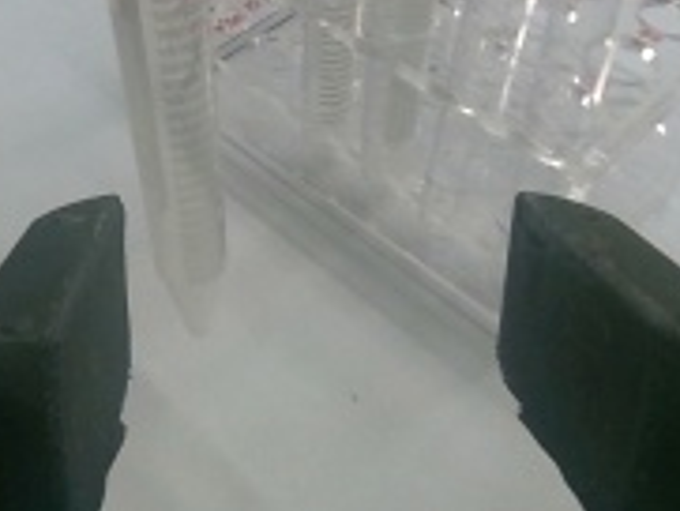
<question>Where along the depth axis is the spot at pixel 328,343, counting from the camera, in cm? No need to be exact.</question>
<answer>23 cm from the camera.</answer>
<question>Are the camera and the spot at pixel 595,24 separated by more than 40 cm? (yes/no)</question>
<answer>No</answer>
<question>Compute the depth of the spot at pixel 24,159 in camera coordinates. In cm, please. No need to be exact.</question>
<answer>Roughly 27 cm from the viewpoint.</answer>
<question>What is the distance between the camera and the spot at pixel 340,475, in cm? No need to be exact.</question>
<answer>Depth: 21 cm.</answer>
